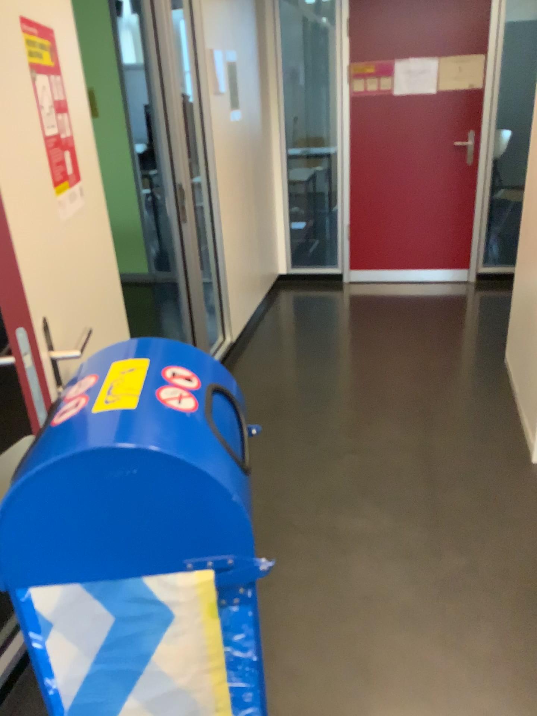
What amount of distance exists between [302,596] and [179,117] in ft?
7.96

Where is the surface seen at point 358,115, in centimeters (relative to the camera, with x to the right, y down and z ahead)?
(68, -175, 435)

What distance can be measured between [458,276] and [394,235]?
2.01ft

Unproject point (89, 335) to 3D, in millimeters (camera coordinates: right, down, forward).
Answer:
(-491, -40, 1614)

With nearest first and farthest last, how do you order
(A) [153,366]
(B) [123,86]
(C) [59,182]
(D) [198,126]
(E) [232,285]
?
(A) [153,366] → (C) [59,182] → (D) [198,126] → (E) [232,285] → (B) [123,86]

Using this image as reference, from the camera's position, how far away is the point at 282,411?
2.97 m

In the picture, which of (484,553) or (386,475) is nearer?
(484,553)

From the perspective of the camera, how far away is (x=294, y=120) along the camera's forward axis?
16.1 ft

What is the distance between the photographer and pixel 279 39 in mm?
4457

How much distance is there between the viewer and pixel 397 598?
185 cm

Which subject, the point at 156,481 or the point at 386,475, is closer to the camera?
the point at 156,481

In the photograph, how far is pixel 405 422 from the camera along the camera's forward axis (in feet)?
9.20

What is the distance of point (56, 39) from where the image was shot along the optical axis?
136cm

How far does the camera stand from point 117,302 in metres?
1.93

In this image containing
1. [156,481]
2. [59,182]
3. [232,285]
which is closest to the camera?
[156,481]

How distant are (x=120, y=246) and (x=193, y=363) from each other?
4163 mm

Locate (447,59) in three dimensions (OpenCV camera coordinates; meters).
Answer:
(1.26, -2.03, 4.07)

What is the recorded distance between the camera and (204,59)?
3084 mm

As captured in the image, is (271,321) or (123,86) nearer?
(271,321)

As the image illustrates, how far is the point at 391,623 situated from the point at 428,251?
3.43 metres

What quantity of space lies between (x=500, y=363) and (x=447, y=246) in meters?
1.60

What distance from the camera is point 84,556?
0.85 metres

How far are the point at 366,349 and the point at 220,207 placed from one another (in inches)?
48.6
